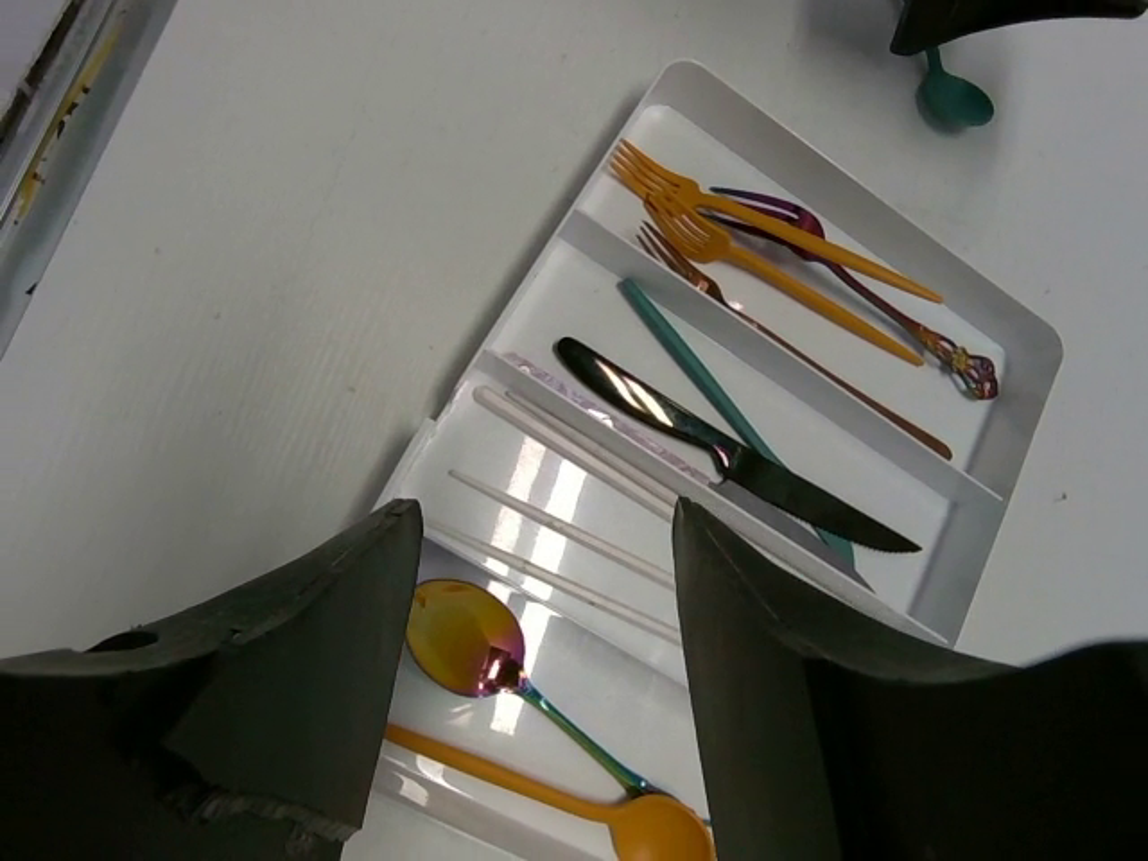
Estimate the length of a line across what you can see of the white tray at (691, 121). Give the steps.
Actual size: about 26.9 cm
Edge pixels: (530, 275), (980, 576)
Size in the image = sqrt((980 - 530)^2 + (576 - 275)^2) = 541 px
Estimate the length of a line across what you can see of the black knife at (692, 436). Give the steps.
Actual size: about 20.0 cm
Edge pixels: (556, 354), (886, 552)
Size in the image = sqrt((886 - 556)^2 + (552 - 354)^2) = 385 px
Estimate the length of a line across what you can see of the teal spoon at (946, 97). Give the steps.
Actual size: about 4.5 cm
Edge pixels: (923, 76), (979, 127)
Size in the image = sqrt((979 - 923)^2 + (127 - 76)^2) = 76 px
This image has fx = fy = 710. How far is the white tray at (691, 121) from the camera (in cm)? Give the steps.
Depth = focal length * actual size / size in the image = 710 * 26.9 / 541 = 35.3 cm
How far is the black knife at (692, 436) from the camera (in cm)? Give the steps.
Depth = focal length * actual size / size in the image = 710 * 20.0 / 385 = 36.9 cm
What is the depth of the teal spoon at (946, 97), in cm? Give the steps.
Depth = focal length * actual size / size in the image = 710 * 4.5 / 76 = 42.0 cm
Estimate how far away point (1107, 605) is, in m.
0.40
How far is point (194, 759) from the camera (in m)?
0.06
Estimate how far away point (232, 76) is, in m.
0.33
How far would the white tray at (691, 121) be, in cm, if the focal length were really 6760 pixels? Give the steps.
Depth = focal length * actual size / size in the image = 6760 * 26.9 / 541 = 336.1 cm
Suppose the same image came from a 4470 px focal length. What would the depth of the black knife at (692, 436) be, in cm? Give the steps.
Depth = focal length * actual size / size in the image = 4470 * 20.0 / 385 = 232.2 cm
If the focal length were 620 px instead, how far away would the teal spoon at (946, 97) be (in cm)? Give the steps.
Depth = focal length * actual size / size in the image = 620 * 4.5 / 76 = 36.7 cm
